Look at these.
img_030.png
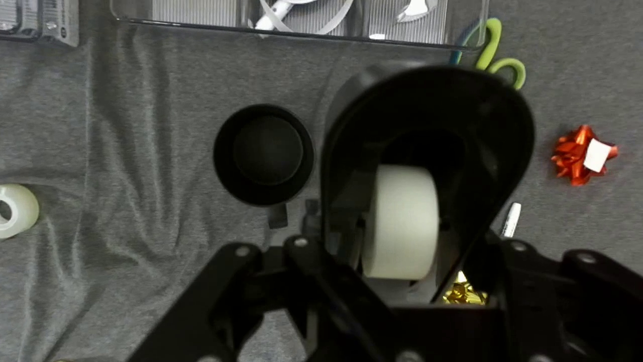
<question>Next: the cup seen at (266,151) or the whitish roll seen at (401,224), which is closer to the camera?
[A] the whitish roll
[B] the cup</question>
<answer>[A]</answer>
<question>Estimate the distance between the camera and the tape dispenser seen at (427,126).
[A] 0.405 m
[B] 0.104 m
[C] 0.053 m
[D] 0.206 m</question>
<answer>[B]</answer>
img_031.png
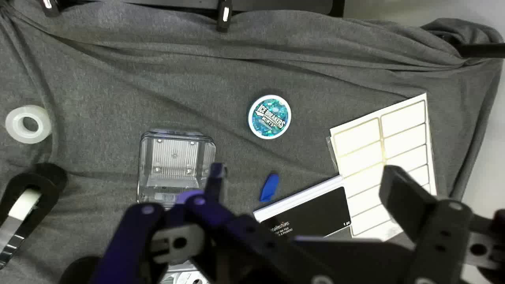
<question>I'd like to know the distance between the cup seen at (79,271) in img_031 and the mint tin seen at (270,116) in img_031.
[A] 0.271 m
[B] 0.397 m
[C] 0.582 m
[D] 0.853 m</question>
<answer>[B]</answer>
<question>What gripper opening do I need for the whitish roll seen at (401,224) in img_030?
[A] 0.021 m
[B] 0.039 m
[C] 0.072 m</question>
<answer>[A]</answer>
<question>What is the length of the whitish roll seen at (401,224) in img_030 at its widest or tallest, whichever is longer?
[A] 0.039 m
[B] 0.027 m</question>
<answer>[A]</answer>
